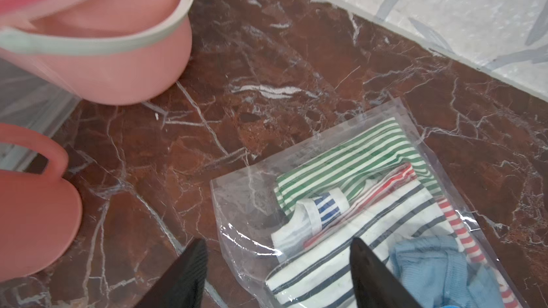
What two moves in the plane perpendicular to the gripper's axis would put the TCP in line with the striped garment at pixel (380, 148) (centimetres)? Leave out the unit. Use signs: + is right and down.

(13.5, 6.4)

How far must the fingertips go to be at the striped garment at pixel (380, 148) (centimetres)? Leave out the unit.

23.2

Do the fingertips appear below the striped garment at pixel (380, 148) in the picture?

yes

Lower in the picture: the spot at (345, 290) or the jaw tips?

the spot at (345, 290)

